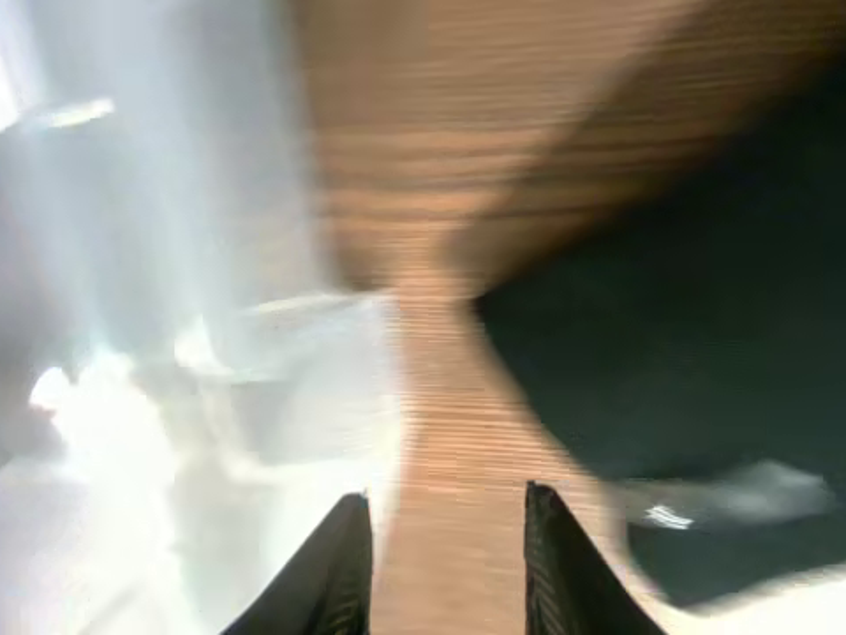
1. Which is closer to your fingertips, the container @ [129, 353] or the black folded garment @ [746, 353]?
I'd say the black folded garment.
